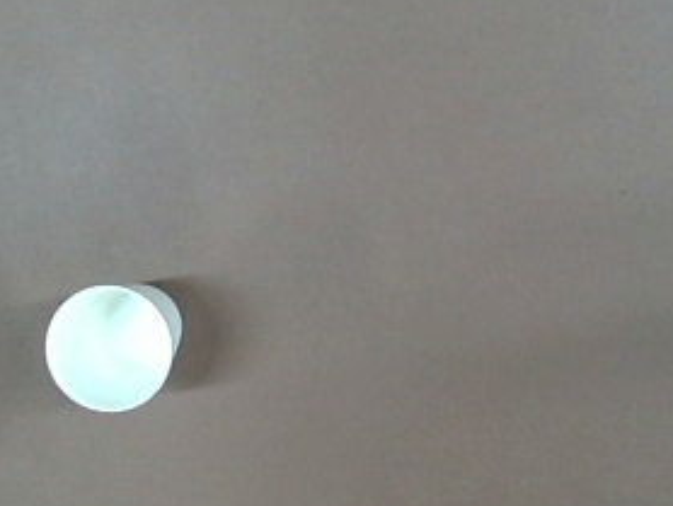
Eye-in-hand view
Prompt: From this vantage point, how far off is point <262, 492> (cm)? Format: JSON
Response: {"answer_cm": 65.2}

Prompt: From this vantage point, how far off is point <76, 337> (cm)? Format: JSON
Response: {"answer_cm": 56.6}

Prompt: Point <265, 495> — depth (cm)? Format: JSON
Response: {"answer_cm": 65.2}

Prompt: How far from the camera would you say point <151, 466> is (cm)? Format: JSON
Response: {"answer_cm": 65.2}

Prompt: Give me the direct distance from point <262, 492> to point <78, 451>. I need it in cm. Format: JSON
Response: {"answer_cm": 13.2}

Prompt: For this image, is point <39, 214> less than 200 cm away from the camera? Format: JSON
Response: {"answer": true}

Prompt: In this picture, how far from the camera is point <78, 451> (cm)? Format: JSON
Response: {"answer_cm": 65.3}

